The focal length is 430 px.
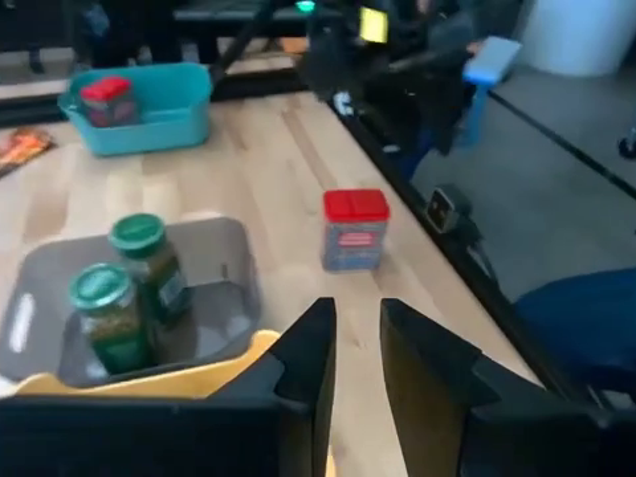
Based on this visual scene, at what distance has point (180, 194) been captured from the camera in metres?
0.576

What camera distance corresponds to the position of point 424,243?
1.724ft

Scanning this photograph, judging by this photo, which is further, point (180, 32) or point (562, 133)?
point (562, 133)

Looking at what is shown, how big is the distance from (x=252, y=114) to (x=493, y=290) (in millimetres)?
500

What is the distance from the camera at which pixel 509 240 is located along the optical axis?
1743mm

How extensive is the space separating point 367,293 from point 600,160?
227.7 centimetres

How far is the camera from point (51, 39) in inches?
87.10

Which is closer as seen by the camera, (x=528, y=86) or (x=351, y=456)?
(x=351, y=456)

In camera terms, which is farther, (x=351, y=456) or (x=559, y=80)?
(x=559, y=80)

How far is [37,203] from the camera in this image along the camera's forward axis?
0.550 meters

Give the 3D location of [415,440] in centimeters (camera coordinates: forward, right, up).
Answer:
(7.7, 1.7, -3.6)

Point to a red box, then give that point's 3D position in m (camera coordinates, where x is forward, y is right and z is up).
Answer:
[353,228], at (0.439, 0.035, 0.010)

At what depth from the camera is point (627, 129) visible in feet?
7.446

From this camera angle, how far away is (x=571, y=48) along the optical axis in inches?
115.71

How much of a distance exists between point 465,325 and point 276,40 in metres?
0.849

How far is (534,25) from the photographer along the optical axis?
9.753ft

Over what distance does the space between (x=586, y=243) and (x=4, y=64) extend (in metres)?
3.020

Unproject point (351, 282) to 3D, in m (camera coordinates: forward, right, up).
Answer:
(0.474, 0.037, -0.049)
